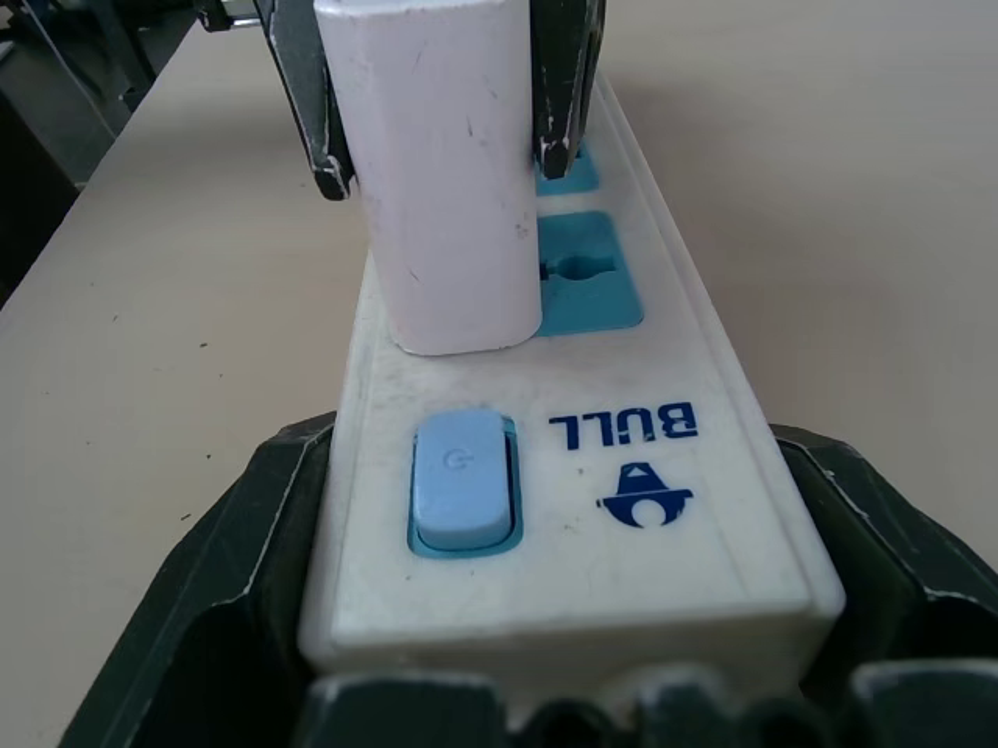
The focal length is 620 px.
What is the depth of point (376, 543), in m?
0.069
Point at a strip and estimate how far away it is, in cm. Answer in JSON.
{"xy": [624, 452], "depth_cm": 7.5}
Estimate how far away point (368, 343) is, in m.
0.094
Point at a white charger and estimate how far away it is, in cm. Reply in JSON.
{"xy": [445, 172], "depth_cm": 7.3}
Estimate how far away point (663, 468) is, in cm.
7.3
